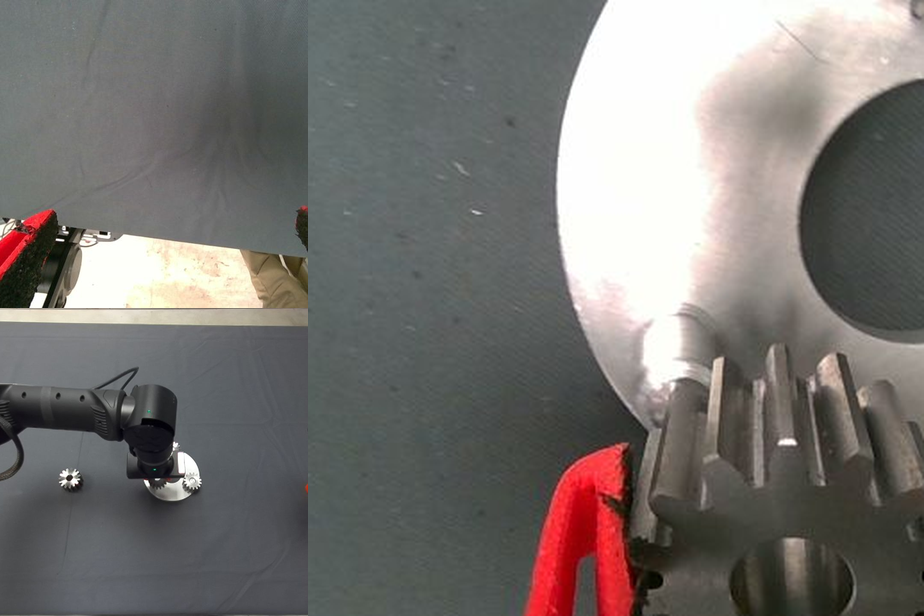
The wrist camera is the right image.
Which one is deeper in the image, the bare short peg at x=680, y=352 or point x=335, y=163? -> Point x=335, y=163 lies farther out.
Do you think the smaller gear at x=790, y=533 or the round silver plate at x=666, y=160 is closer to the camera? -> The smaller gear, I think.
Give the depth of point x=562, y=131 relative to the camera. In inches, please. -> It's about 5.0 inches away.
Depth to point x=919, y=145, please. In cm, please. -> Roughly 12.8 centimetres from the viewpoint.
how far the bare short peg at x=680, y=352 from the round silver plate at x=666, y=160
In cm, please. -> My estimate is 3.7 centimetres.
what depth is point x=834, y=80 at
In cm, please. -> 12.0 centimetres from the camera.
